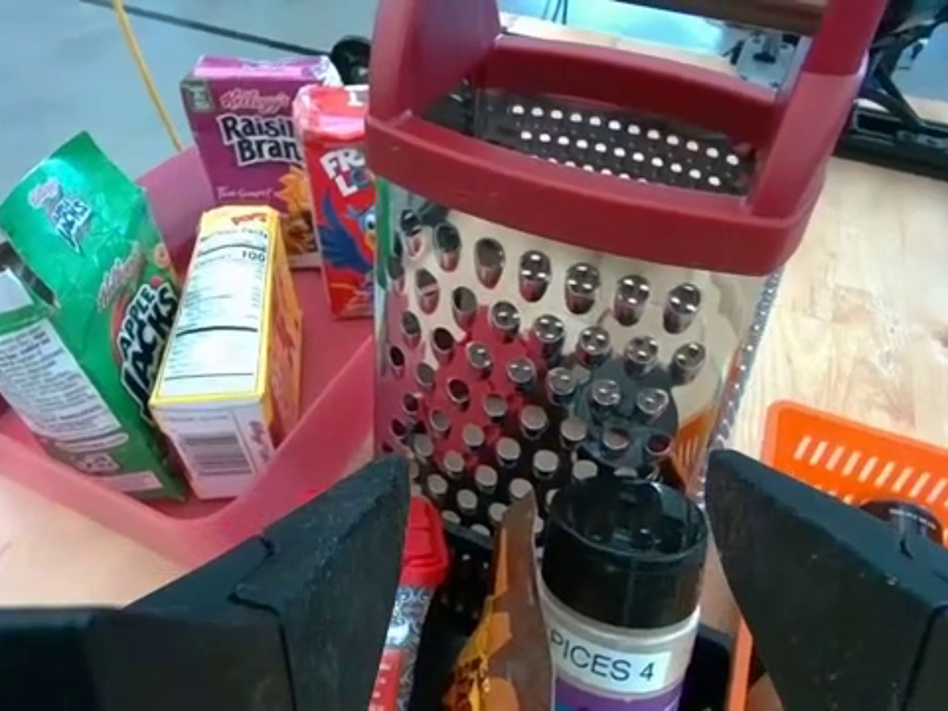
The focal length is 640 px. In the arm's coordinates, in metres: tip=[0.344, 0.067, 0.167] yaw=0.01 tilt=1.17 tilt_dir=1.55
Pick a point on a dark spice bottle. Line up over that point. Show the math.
Dark spice bottle: pixel (619, 591)
Spot straight below the gripper: (524, 612)
Error right in the image ≈ 0.025 m
Error up in the image ≈ 0.011 m
Image right, in the arm's axes = (cos(yaw), sin(yaw)) = (cos(0.01), sin(0.01)) = (1.000, 0.010)
Image up, in the arm's axes = (-sin(yaw), cos(yaw)) = (-0.010, 1.000)
Move = error right * image right + error up * image up = 0.025 * (1.000, 0.010) + 0.011 * (-0.010, 1.000) = (0.025, 0.011) m
Goal = tip + move = (0.344, 0.067) + (0.025, 0.011) = (0.369, 0.078) m
Distance to move = sqrt(0.025^2 + 0.011^2) = 0.027 m
Lined up already (within 0.02 m)? 0.027 >= 0.02, so no
